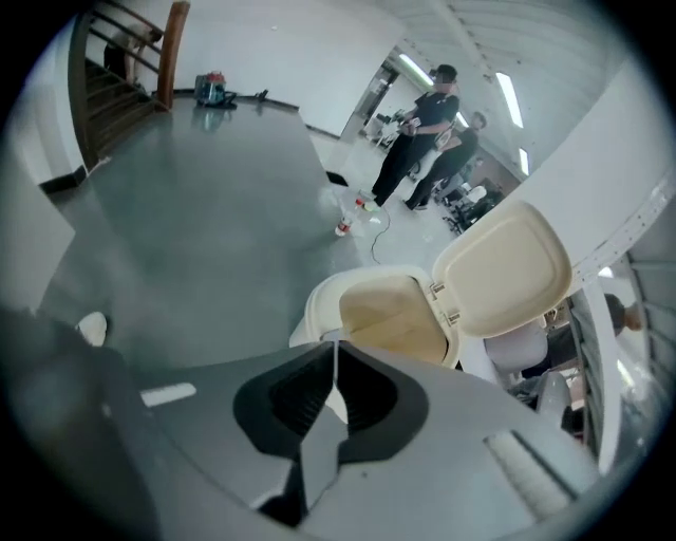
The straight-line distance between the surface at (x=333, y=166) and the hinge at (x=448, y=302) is 8.0 feet.
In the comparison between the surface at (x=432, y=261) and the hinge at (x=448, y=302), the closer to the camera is the hinge at (x=448, y=302).
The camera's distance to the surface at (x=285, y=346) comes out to 1.5 feet.
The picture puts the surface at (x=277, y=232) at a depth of 2.3 feet.
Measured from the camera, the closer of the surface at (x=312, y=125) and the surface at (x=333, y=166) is the surface at (x=333, y=166).
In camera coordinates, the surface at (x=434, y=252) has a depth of 7.0 feet.
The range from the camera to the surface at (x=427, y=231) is 7.9 feet.
